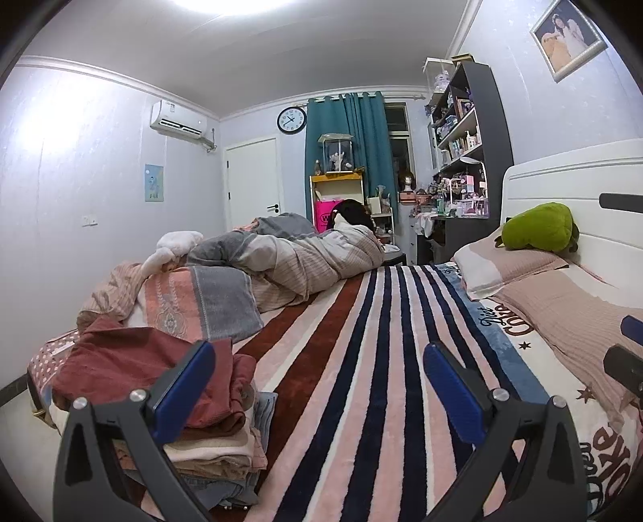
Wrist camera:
For this image, determine the depth of the spot at pixel [478, 298]. 0.77m.
How much distance separates the camera from the spot at pixel [388, 225]? 2.86m.
At which pixel can you see the rumpled dark red garment, and how far away, in meters? [133, 374], 0.24m
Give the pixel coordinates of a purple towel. Can't see any purple towel.
Give a pixel on a bunched duvet, and its distance along the optical axis in meters. [281, 257], 0.84m
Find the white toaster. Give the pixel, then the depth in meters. No white toaster visible.
Could you tell me how far apart the spot at pixel [129, 224] and the striped blanket at [362, 361] really are? 2.40m.
